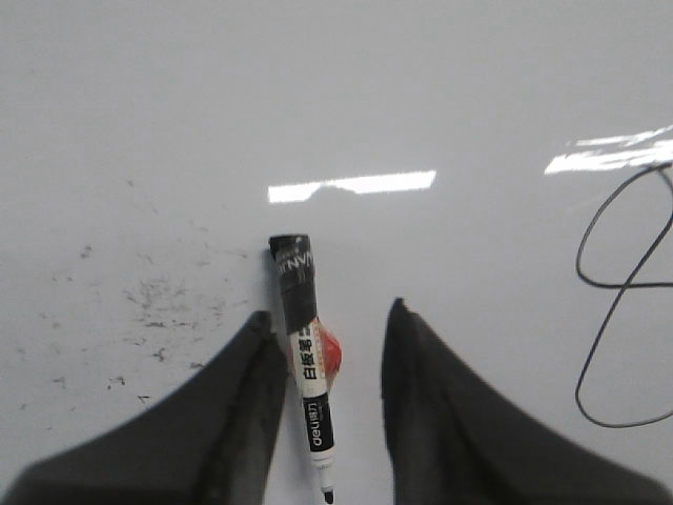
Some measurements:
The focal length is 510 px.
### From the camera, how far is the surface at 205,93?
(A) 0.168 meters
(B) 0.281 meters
B

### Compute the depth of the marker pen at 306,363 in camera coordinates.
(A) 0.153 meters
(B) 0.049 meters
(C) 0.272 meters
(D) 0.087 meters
C

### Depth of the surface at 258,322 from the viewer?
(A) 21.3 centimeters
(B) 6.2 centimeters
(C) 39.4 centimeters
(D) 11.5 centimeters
D

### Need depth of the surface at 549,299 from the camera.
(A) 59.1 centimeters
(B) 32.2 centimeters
B

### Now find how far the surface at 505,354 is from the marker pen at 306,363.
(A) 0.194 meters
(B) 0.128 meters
B

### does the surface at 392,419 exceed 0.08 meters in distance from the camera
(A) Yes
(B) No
A

